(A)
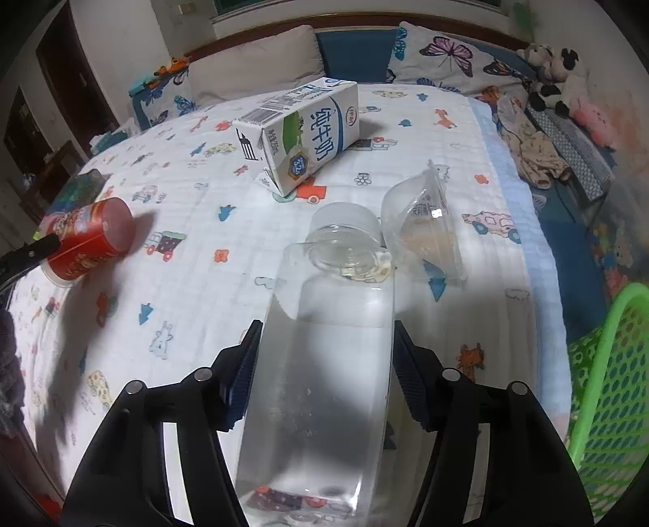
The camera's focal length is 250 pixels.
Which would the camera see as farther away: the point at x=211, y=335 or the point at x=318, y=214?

the point at x=318, y=214

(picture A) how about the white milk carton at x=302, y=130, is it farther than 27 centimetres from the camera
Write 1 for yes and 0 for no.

0

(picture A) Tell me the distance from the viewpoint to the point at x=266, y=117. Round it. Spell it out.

fifteen centimetres

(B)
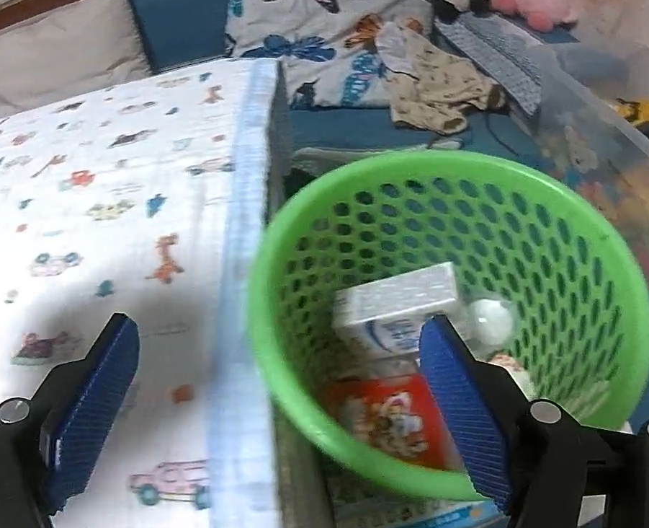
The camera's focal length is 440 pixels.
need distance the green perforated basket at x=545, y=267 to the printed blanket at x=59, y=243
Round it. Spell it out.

forty-two centimetres

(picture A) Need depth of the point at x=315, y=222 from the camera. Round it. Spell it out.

seventeen centimetres

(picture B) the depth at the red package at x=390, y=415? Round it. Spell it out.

twenty-nine centimetres

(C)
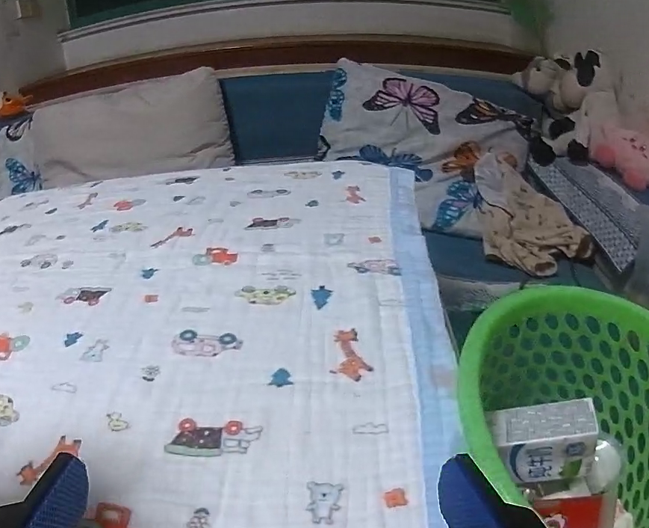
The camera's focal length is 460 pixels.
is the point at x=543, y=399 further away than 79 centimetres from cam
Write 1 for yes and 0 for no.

0

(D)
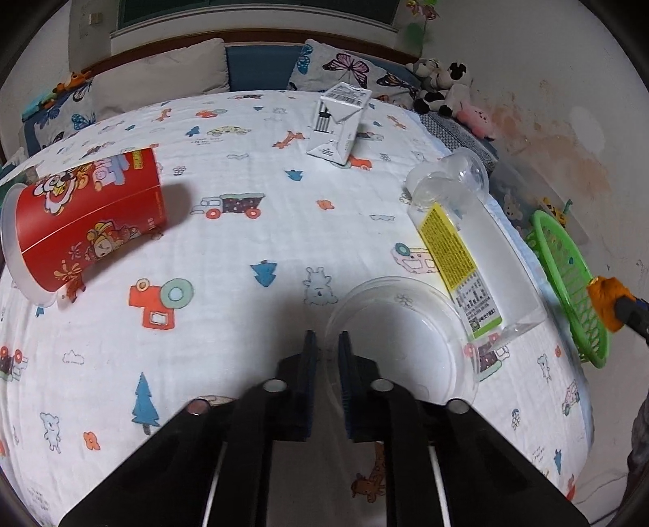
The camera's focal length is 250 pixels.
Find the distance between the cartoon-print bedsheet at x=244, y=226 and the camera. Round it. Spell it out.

sixteen centimetres

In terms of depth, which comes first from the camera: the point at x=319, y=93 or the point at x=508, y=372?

the point at x=508, y=372

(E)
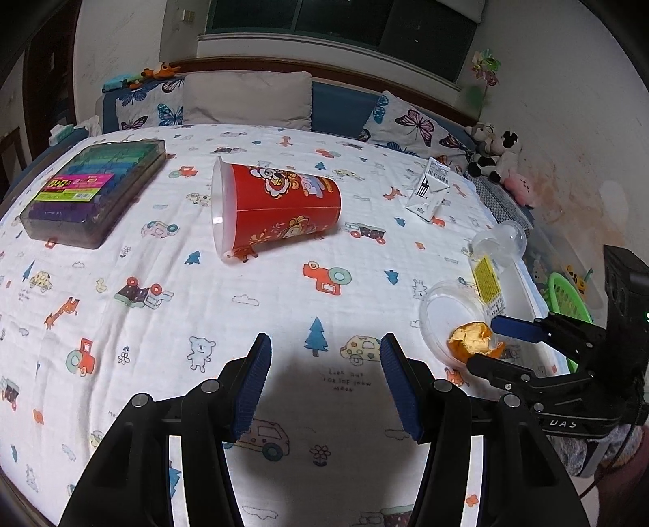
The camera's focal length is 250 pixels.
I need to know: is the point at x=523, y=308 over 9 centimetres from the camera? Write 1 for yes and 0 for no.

1

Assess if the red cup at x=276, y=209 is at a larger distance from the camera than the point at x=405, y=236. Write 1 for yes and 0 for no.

0

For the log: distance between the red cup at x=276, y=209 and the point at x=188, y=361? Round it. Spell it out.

fourteen centimetres

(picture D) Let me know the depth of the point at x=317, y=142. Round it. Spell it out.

twenty-one centimetres

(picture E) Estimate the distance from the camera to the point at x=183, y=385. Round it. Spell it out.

fourteen centimetres

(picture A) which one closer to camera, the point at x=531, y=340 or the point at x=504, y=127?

the point at x=531, y=340

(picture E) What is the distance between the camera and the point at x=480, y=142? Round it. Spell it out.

one hundred seven centimetres

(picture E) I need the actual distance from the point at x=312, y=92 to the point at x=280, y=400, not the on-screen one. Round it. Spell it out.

one hundred twenty-one centimetres

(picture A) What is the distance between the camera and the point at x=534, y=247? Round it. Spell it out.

fourteen centimetres

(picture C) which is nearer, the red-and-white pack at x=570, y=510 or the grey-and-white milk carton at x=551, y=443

the red-and-white pack

